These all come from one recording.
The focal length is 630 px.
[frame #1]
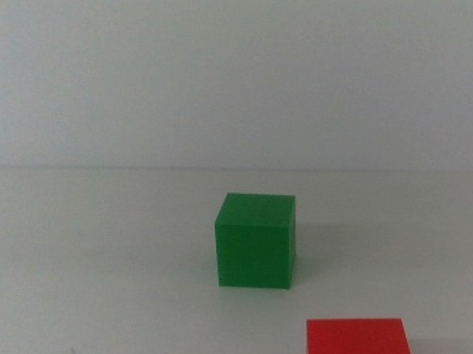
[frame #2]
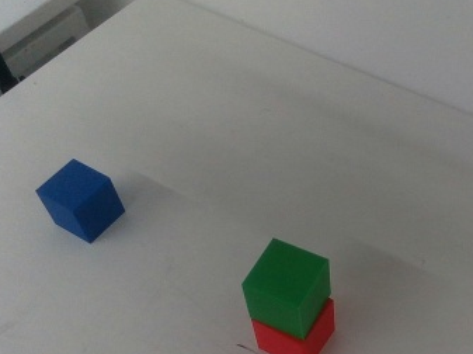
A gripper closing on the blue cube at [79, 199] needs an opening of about 7.0cm.
